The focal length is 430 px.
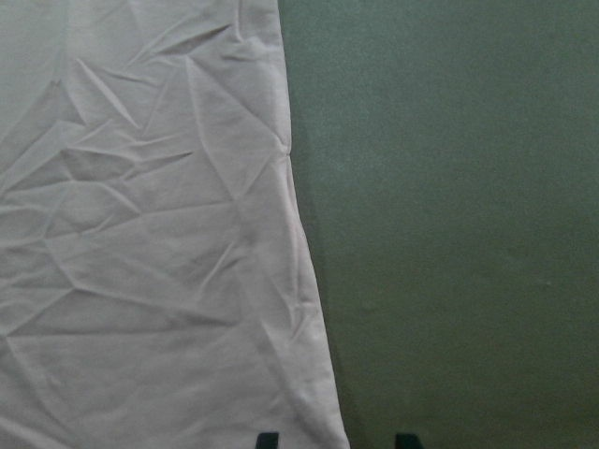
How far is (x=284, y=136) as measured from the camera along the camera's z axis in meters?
0.20

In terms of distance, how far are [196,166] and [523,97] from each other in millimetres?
158

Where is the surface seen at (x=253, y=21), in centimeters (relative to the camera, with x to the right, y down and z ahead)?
(-2.5, -10.6, 22.6)

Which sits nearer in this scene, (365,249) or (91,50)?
(365,249)

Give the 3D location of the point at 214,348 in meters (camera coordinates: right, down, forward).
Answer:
(-0.034, 0.050, 0.171)

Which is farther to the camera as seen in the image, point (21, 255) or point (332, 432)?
point (21, 255)

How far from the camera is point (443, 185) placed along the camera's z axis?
0.19 meters

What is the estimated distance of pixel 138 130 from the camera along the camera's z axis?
0.20 meters

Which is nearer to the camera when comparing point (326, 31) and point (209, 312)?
point (209, 312)

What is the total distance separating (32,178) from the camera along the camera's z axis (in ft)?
0.65

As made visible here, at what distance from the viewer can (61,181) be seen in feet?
0.65

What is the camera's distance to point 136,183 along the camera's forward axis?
0.643 feet

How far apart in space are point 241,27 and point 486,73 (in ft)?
0.41

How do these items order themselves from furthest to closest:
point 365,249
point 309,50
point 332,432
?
point 309,50 → point 365,249 → point 332,432

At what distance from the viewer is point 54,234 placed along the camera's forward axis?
189mm

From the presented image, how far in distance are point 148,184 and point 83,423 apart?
0.327 feet

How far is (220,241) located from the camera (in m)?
0.18

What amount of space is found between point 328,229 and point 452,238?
5.2 centimetres

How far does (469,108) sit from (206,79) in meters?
0.13

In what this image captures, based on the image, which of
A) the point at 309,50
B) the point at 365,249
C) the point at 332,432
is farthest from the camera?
the point at 309,50

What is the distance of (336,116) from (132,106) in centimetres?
9.9

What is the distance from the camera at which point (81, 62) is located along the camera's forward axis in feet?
0.72

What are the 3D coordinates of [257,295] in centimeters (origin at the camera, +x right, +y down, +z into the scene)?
(-1.7, 2.9, 17.6)
